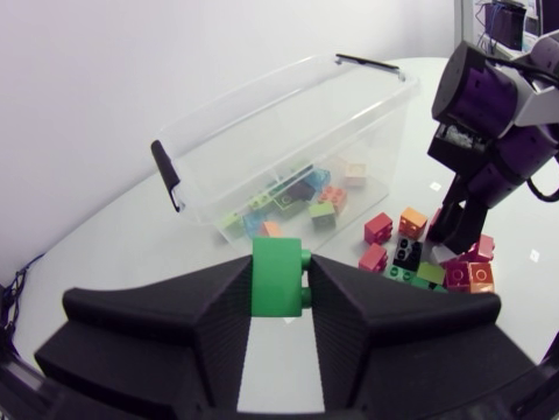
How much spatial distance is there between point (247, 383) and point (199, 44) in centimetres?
61.0

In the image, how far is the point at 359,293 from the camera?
0.06 metres

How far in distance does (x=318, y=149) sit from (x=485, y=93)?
0.14 m

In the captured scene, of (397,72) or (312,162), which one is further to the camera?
(397,72)

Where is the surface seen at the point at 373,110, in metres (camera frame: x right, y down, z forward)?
(0.085, -0.088, 0.215)

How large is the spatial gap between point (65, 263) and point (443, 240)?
0.68 metres

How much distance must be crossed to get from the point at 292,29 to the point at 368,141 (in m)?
0.50

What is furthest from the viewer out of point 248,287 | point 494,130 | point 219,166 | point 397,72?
point 219,166

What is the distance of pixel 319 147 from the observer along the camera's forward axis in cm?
20.2

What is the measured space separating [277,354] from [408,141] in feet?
1.35

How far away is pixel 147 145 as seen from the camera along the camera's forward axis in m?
0.54

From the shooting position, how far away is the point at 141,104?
0.48 m

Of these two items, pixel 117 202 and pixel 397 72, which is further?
pixel 117 202

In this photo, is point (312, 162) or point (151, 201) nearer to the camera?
point (312, 162)

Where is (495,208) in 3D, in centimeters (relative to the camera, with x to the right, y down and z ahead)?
(32.2, 0.5, 29.7)

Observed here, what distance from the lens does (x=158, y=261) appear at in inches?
15.33

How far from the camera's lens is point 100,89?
0.41 m

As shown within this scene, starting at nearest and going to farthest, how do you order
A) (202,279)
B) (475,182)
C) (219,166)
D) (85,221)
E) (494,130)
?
(202,279), (494,130), (475,182), (219,166), (85,221)

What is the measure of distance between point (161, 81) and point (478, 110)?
0.56 meters

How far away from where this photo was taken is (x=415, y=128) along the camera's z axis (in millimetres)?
459

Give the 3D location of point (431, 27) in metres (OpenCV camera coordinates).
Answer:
(0.676, -0.789, 0.813)

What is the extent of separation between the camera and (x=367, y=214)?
35.9cm

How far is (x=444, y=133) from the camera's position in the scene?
0.20 metres
